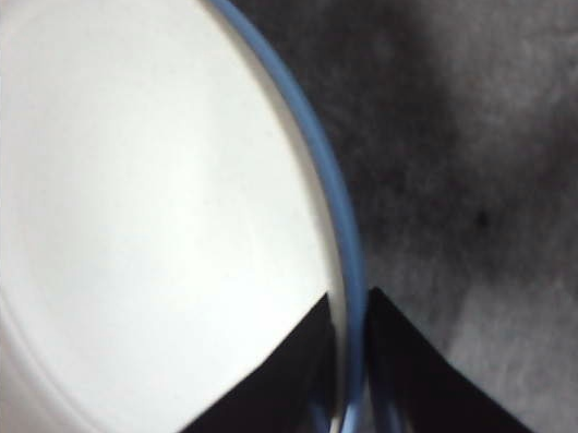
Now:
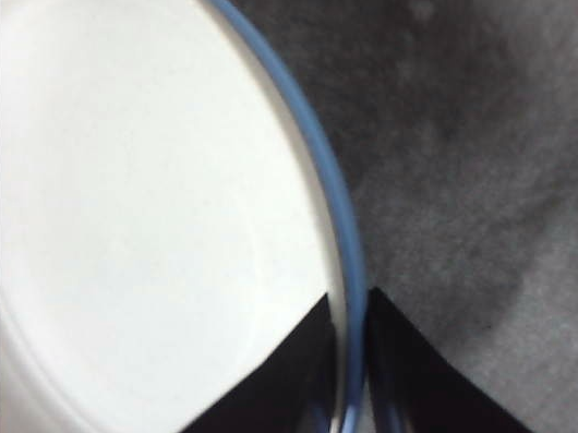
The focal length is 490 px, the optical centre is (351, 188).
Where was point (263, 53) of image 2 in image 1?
moved
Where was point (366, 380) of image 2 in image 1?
on the gripper
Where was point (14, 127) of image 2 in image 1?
out of view
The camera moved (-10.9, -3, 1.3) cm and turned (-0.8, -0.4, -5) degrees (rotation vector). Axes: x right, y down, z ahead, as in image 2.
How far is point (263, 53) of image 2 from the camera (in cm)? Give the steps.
Same point in image 1: it moved, so can't triangulate
Depth by eye ≈ 12.1 cm
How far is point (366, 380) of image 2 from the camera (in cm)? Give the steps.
Same point in image 1: it moves with the camera, so can't triangulate
Depth by eye ≈ 11.7 cm
